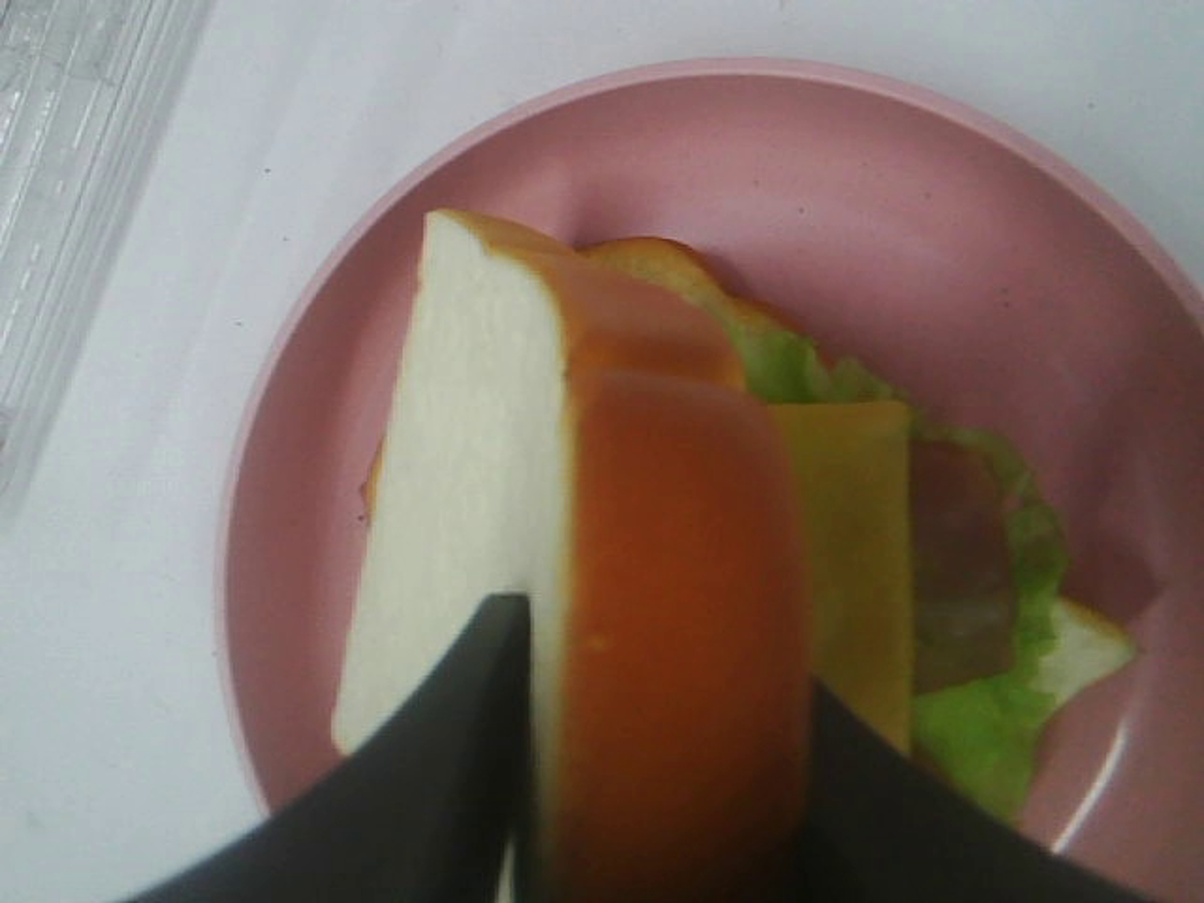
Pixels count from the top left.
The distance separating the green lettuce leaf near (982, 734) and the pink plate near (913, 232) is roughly 9.4cm.
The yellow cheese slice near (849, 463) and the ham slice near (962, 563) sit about 3.7cm from each other.
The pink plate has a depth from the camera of 18.4cm.
